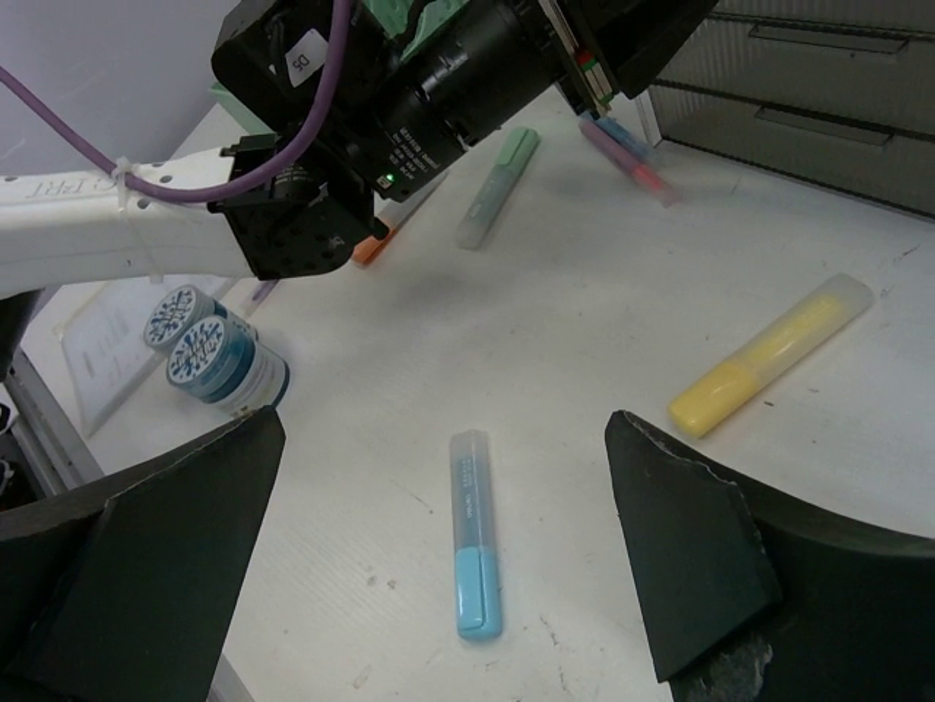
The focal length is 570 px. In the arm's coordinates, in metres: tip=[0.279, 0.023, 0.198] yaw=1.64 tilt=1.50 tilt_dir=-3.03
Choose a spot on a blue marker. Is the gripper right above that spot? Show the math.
Blue marker: at (478, 617)
Where the gripper would land: (616, 581)
Offset right in the picture ≈ -0.069 m
Offset up in the picture ≈ -0.014 m
Picture right, in the arm's axes = (cos(yaw), sin(yaw)) = (cos(1.64), sin(1.64)) = (-0.069, 0.998)
Picture up, in the arm's axes = (-sin(yaw), cos(yaw)) = (-0.998, -0.069)
Move = offset right × picture right + offset up × picture up = -0.069 × (-0.069, 0.998) + (-0.014) × (-0.998, -0.069) = (0.019, -0.068) m
New position = tip + move = (0.279, 0.023) + (0.019, -0.068) = (0.298, -0.045) m
Length of the move = √(0.019² + (-0.068)²) = 0.071 m
Lined up (within 0.02 m)? 0.071 ≥ 0.02, so no
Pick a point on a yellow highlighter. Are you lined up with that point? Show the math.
Yellow highlighter: at (842, 296)
Where the gripper would land: (616, 581)
Offset right in the picture ≈ 0.139 m
Offset up in the picture ≈ 0.125 m
Picture right, in the arm's axes = (cos(yaw), sin(yaw)) = (cos(1.64), sin(1.64)) = (-0.069, 0.998)
Picture up, in the arm's axes = (-sin(yaw), cos(yaw)) = (-0.998, -0.069)
Move = offset right × picture right + offset up × picture up = 0.139 × (-0.069, 0.998) + 0.125 × (-0.998, -0.069) = (-0.134, 0.130) m
New position = tip + move = (0.279, 0.023) + (-0.134, 0.130) = (0.145, 0.153) m
Length of the move = √((-0.134)² + 0.130²) = 0.187 m
Lined up (within 0.02 m)? 0.187 ≥ 0.02, so no
